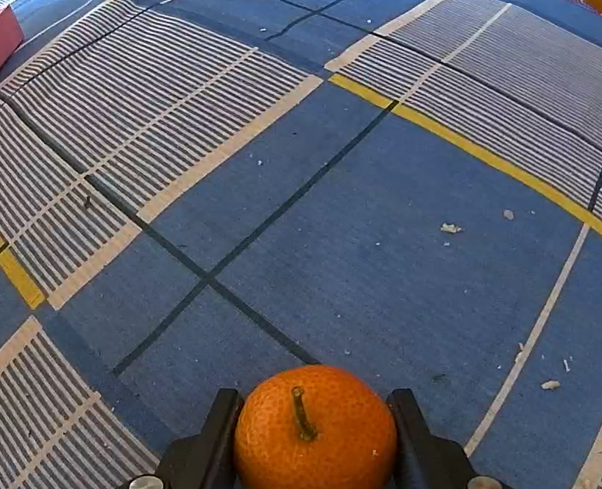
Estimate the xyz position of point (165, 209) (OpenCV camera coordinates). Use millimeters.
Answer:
(-50, -13, 161)

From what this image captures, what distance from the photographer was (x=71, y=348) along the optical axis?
131 mm

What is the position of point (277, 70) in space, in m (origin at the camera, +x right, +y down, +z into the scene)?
(-0.011, -0.083, 0.205)

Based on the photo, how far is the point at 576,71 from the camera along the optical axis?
8.18 inches

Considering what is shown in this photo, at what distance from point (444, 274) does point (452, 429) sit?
51 millimetres

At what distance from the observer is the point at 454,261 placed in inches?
5.74

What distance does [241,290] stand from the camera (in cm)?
14.2

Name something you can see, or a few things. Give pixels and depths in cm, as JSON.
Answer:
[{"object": "blue checked cloth", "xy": [397, 179], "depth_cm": 16.6}]

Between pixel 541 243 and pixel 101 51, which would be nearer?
pixel 541 243

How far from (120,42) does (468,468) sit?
26.1cm

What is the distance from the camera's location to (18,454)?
4.31 inches

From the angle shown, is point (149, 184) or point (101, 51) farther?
point (101, 51)

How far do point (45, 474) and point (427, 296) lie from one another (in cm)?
13.2

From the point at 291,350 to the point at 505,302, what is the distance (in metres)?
0.071

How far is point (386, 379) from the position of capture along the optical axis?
0.125m

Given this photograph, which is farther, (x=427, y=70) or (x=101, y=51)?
(x=101, y=51)

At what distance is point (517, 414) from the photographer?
0.116 metres

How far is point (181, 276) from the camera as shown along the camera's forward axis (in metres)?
0.145
